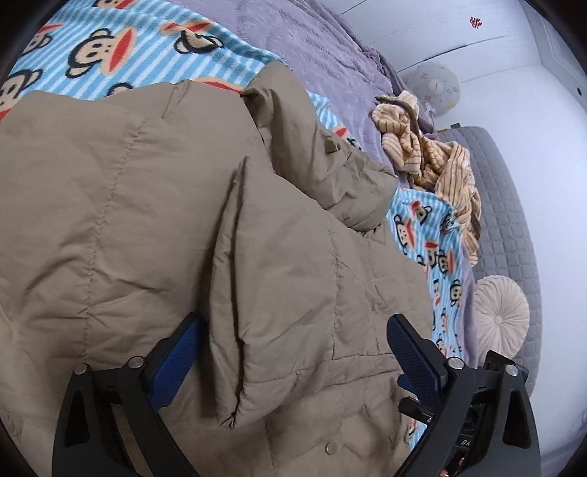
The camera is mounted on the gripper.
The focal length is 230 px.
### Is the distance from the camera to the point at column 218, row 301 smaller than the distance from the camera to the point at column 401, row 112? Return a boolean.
true

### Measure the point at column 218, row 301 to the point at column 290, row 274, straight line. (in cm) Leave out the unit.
4.2

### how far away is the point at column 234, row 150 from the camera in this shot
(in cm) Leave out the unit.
13.4

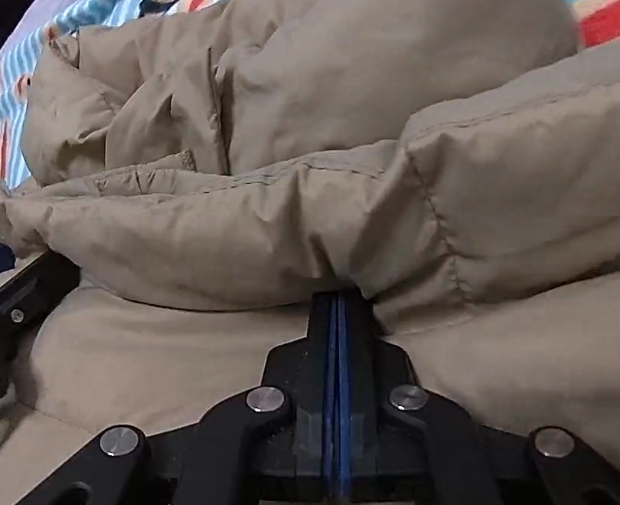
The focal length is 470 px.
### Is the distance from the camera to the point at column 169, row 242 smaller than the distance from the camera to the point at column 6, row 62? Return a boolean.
true

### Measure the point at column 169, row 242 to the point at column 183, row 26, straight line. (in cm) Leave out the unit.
11.2

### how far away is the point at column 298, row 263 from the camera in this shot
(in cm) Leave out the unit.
10.8

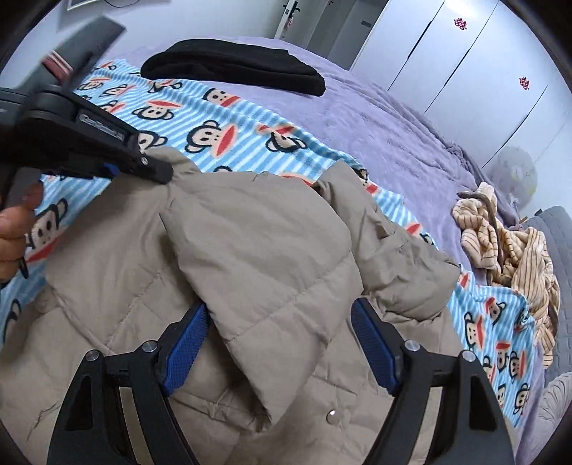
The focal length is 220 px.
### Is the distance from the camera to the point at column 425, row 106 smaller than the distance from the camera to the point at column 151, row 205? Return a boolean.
false

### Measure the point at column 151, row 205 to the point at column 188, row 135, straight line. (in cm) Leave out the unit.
15.8

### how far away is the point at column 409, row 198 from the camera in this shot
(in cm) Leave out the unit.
40.6

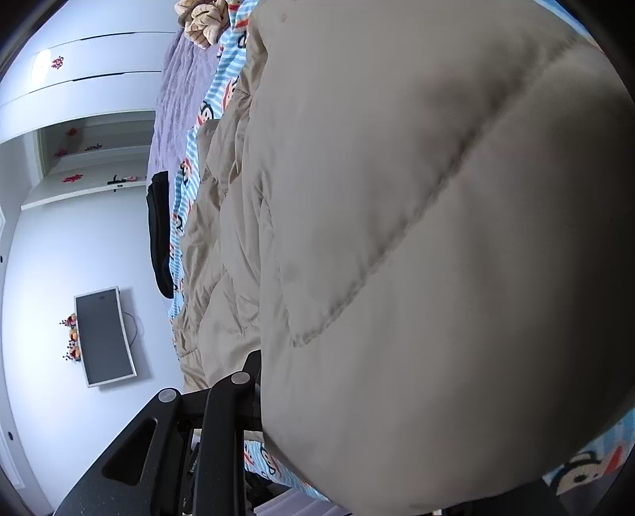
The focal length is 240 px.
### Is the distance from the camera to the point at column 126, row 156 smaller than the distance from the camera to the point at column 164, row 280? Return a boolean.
false

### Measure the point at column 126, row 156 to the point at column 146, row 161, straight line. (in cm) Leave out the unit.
40.5

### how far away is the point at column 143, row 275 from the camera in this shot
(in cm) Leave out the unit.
171.5

